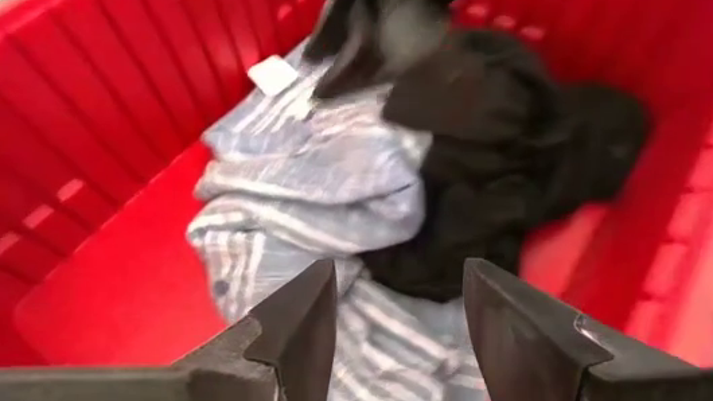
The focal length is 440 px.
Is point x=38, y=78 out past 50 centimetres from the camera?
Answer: no
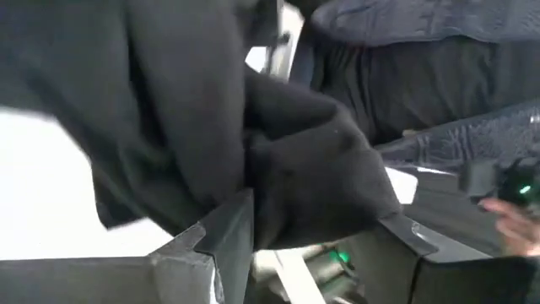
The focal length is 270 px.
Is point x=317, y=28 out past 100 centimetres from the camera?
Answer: no
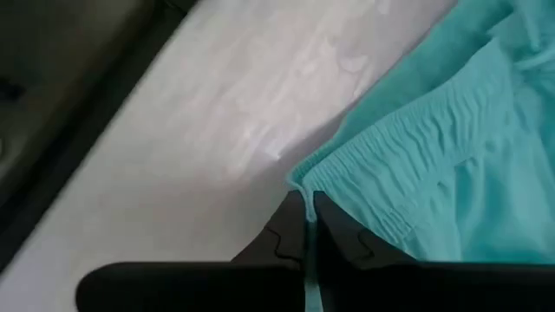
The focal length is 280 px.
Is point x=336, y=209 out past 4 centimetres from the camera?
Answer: yes
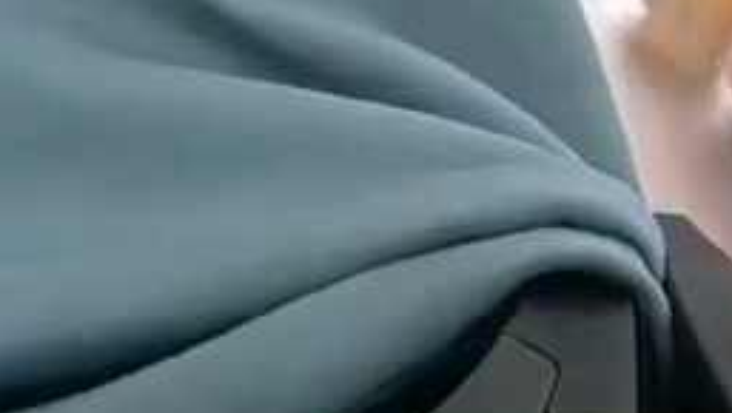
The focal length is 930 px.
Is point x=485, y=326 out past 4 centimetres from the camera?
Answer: yes
